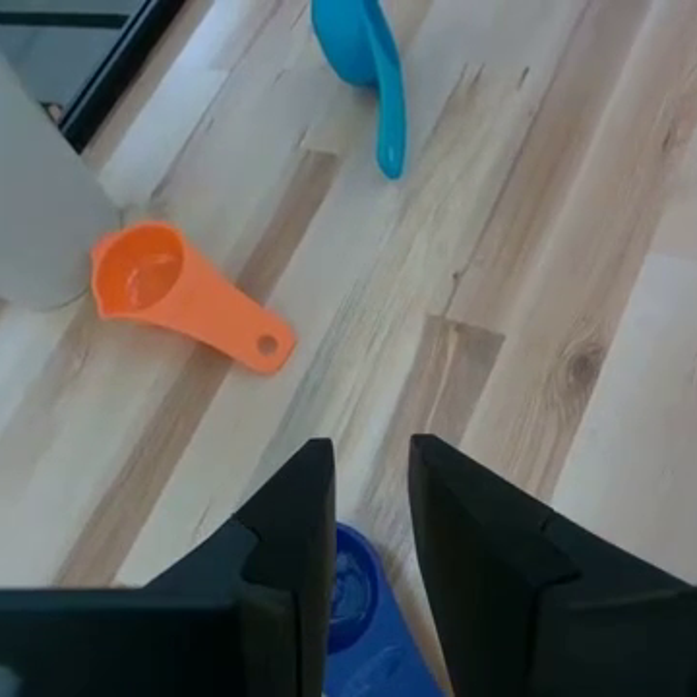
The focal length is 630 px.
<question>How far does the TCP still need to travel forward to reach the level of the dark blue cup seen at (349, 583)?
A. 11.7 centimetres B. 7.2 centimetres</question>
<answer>A</answer>
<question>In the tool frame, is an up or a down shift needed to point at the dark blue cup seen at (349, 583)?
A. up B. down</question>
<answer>B</answer>
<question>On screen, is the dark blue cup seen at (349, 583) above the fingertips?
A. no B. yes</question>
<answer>A</answer>
